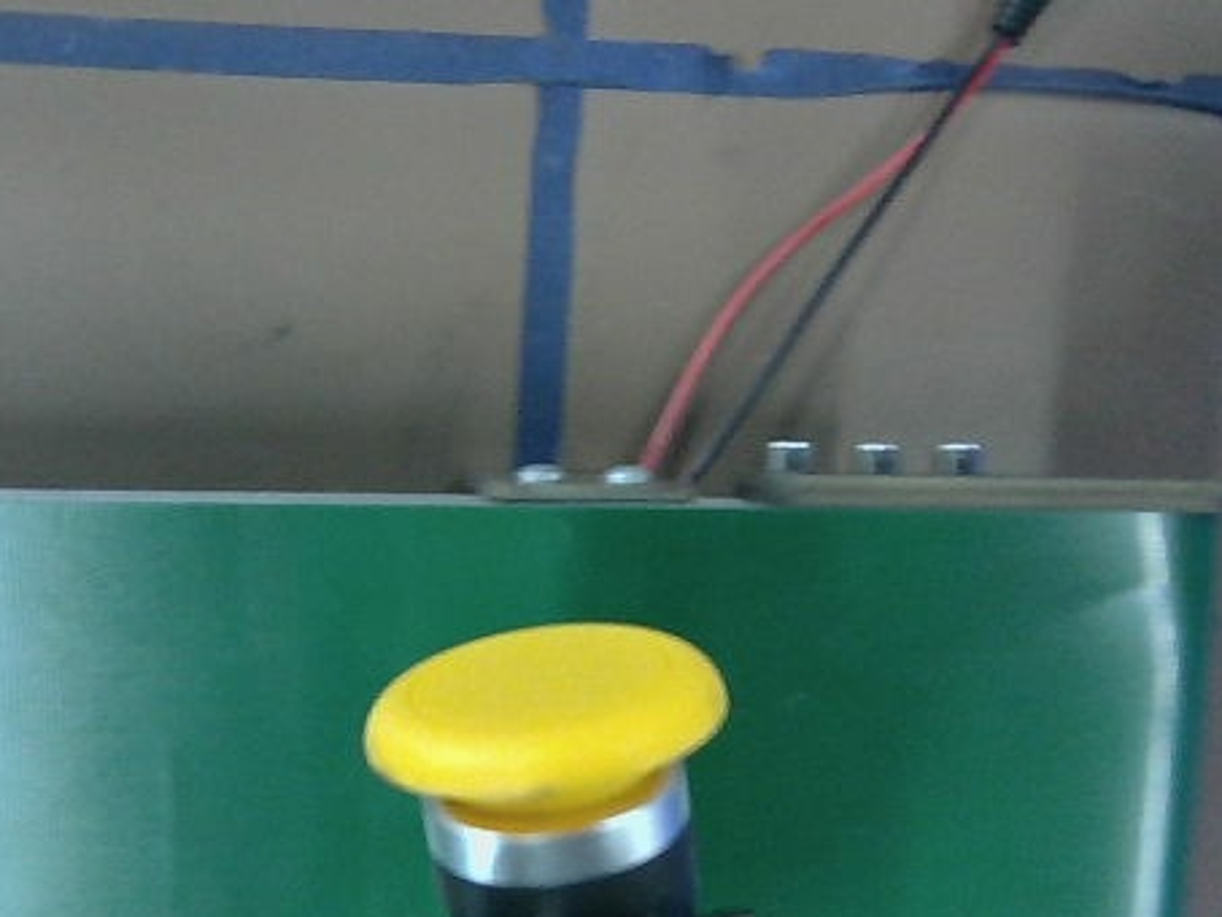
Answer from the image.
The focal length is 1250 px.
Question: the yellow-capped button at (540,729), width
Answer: Approx. 0.042 metres

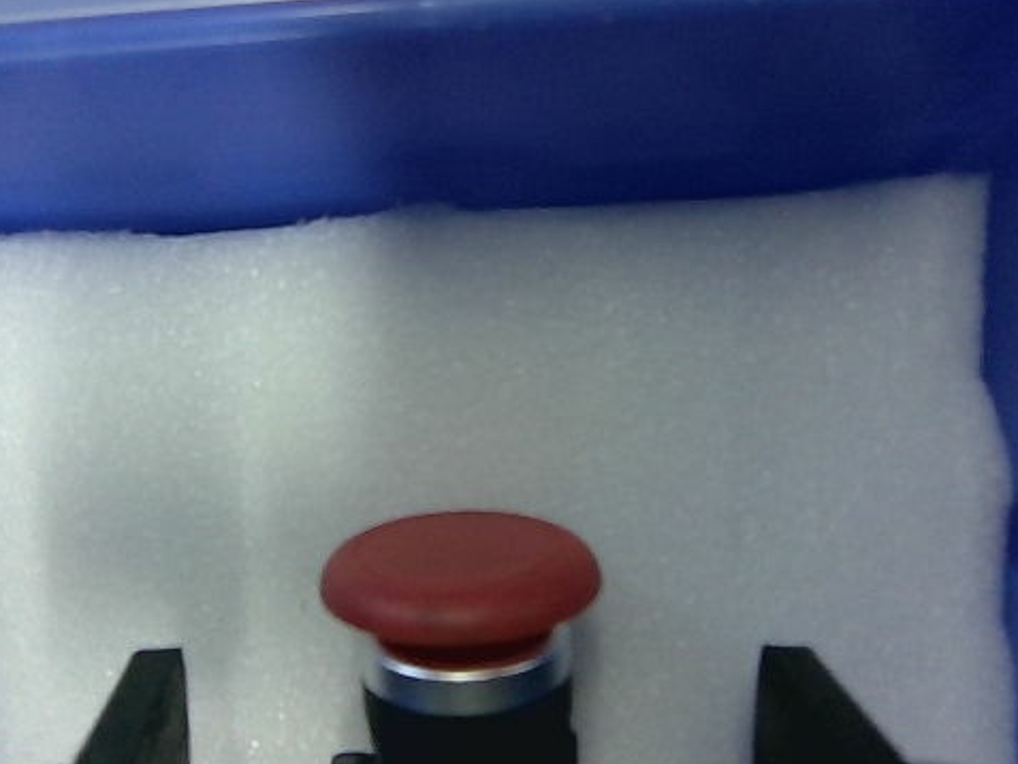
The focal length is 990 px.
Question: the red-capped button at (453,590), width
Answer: Approx. 0.037 metres

